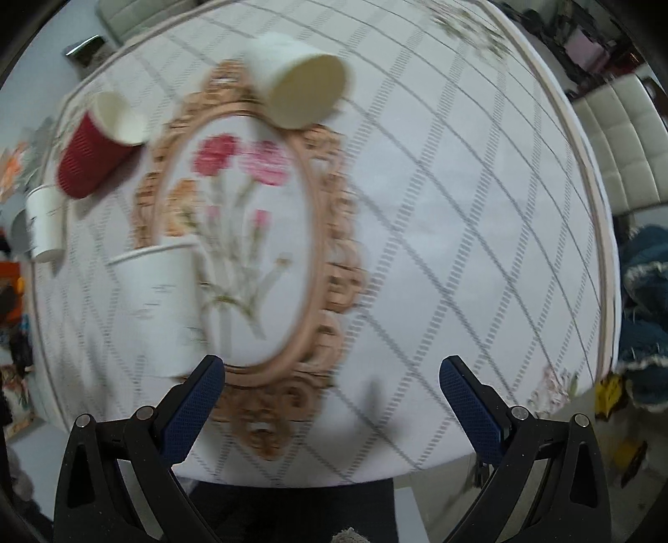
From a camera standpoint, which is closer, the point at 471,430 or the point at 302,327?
the point at 471,430

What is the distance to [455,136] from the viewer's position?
186 mm

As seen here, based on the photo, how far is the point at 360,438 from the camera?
191 mm

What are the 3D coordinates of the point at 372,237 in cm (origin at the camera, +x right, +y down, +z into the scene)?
(3.1, -3.6, 18.9)

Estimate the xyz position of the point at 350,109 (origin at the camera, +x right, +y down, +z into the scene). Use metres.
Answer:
(0.016, -0.154, 0.188)

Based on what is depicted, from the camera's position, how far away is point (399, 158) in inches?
7.40

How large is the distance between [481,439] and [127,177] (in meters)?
0.344

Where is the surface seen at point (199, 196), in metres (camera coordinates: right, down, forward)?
(-0.114, -0.076, 0.191)

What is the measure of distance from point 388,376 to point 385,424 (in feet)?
0.148

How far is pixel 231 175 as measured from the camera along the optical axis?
190 millimetres

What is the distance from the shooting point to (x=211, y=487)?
196 mm

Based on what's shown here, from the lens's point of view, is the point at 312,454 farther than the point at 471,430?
Yes

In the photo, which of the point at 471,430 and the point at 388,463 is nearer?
the point at 471,430

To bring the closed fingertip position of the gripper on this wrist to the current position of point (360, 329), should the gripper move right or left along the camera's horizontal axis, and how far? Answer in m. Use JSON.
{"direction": "right", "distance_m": 0.020}

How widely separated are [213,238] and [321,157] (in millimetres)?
109

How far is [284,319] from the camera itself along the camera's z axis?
0.191m

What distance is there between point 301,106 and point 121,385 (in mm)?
326

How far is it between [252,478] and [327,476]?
0.252ft

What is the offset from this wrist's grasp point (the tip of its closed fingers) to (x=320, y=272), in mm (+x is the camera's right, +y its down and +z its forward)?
(-9, -45, 61)

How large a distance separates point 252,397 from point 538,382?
0.281m

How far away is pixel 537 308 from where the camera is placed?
0.187m

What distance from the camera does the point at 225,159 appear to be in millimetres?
190

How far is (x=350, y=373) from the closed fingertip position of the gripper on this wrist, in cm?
7.1

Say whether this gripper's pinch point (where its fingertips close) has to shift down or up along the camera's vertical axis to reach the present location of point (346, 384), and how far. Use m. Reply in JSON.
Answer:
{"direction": "down", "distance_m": 0.042}

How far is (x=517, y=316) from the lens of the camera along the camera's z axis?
0.188m
